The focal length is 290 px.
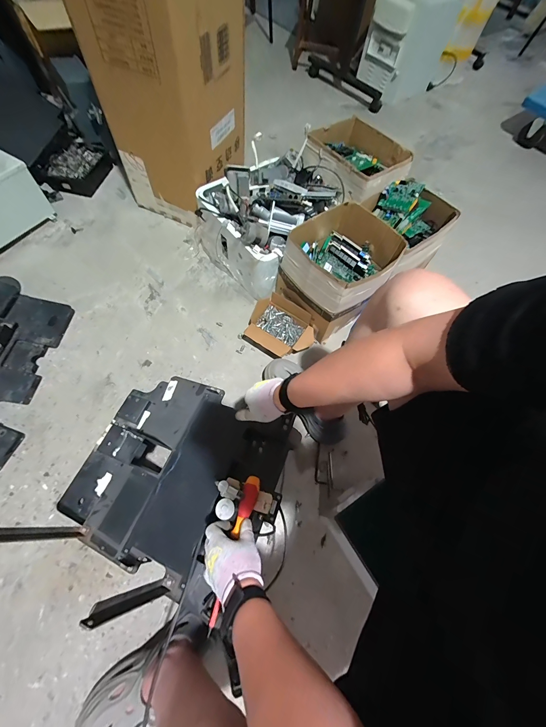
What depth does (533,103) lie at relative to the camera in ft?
4.512

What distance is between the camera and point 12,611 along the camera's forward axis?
0.639 m

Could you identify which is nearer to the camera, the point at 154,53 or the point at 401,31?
the point at 154,53

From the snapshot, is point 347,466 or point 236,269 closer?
point 347,466

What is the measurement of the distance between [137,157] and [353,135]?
75.0cm

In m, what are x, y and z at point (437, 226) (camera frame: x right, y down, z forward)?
(0.585, -0.489, 1.017)

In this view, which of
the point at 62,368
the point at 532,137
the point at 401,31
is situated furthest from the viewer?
the point at 532,137

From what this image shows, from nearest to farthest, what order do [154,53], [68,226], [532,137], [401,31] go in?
[154,53], [68,226], [401,31], [532,137]

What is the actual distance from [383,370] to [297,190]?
2.309ft

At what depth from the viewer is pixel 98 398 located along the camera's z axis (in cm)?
84.8

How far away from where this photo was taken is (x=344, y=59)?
1536mm

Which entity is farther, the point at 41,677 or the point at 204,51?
the point at 204,51

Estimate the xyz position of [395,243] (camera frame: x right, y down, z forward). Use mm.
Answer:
(355, -346, 825)

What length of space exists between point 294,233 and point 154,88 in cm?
52.6

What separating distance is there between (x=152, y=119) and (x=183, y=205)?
0.271 metres

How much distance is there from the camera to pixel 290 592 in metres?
0.671

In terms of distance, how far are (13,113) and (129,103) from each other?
656 mm

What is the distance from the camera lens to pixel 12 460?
30.04 inches

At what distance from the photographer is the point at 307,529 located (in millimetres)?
742

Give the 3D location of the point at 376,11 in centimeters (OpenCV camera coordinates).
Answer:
(47.4, -161.8, 131.5)

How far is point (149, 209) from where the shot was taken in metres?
1.158

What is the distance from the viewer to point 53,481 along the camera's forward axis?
747 mm

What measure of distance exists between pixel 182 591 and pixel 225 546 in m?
0.183
